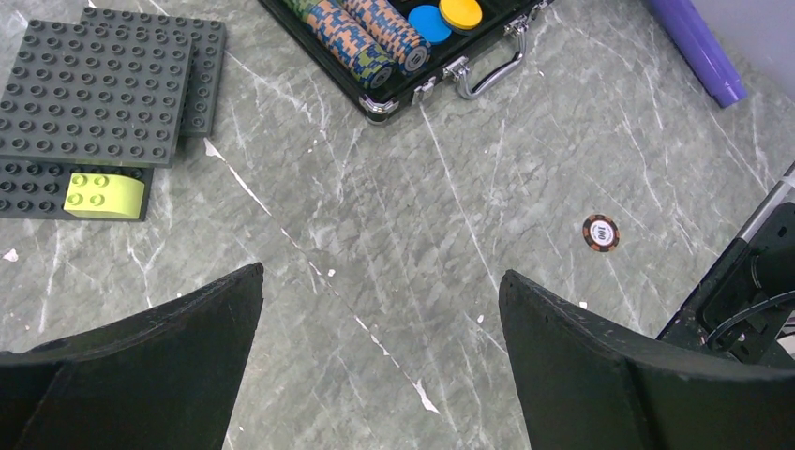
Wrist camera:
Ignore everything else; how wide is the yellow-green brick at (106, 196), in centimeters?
4

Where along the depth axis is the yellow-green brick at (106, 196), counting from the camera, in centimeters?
32

